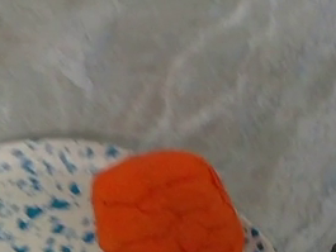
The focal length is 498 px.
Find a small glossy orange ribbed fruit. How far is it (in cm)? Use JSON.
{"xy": [167, 228], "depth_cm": 17.2}
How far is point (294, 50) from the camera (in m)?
0.258
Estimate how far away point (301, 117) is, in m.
0.244
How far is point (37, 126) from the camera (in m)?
0.258
